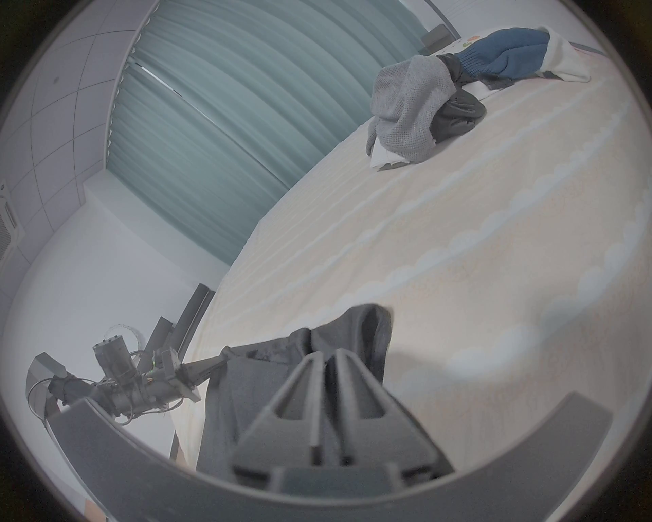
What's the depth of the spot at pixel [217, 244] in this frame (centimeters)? 209.8 centimeters.
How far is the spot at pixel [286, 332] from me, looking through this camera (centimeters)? The depth is 20.2 centimeters.
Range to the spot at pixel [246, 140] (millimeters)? Approximately 1204 millimeters.
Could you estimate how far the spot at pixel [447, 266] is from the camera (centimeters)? 10.9 centimeters, roughly.
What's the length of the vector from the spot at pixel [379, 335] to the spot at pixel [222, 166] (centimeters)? Roughly 184.8 centimeters in a straight line.
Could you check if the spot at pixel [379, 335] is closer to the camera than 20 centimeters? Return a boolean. True
